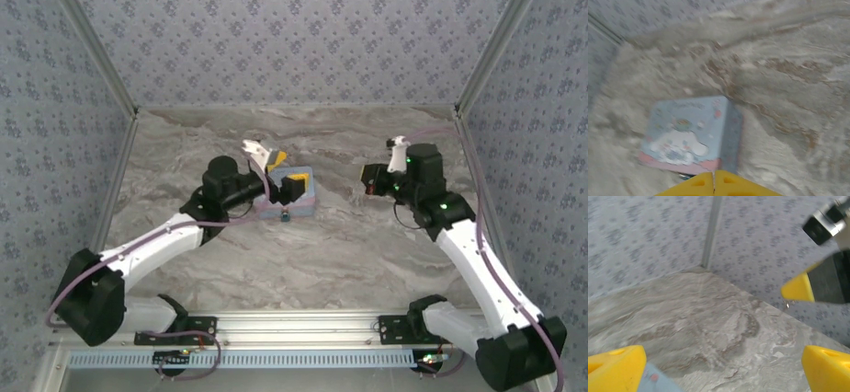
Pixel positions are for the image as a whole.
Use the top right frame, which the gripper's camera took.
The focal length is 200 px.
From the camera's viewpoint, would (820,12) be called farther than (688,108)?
Yes

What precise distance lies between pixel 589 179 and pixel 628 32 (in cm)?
54.5

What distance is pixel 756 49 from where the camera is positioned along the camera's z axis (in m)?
0.44

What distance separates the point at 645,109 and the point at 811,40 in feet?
1.40

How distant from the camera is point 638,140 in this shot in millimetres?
501

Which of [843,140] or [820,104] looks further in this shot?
[820,104]

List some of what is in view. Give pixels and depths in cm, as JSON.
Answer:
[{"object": "tin", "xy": [693, 136], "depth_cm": 32.7}]

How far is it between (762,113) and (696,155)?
0.472ft

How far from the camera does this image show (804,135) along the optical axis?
318 millimetres

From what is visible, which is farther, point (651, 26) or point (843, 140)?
point (651, 26)

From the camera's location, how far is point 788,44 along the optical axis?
16.07 inches

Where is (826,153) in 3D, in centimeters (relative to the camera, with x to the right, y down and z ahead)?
(15.5, 8.0, 29.2)

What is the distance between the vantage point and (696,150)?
31.2 centimetres

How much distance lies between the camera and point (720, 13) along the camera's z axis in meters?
0.56

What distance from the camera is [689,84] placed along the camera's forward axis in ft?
1.64

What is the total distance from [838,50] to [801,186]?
23.6 centimetres

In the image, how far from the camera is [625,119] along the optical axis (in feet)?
1.85

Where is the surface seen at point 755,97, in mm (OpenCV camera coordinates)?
(70, 0, 390)
